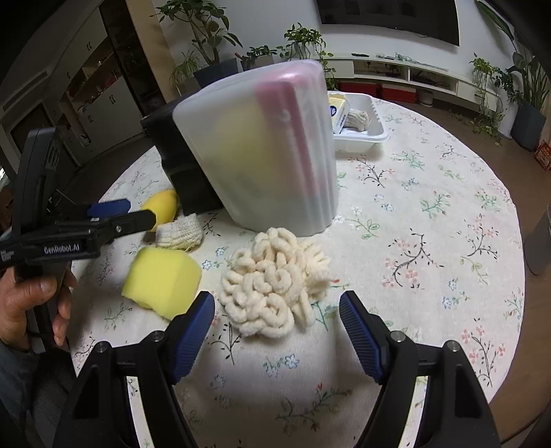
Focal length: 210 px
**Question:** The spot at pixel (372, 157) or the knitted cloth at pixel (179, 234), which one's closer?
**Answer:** knitted cloth at pixel (179, 234)

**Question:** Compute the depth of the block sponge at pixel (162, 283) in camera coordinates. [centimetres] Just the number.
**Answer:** 14.0

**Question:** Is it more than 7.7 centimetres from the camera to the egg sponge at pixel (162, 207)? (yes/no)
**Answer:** yes

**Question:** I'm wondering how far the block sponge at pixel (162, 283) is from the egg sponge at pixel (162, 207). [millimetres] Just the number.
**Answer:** 90

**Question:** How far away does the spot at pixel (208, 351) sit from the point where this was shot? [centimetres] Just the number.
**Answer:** 12.9

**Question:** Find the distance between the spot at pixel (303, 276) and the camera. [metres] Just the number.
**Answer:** 0.114

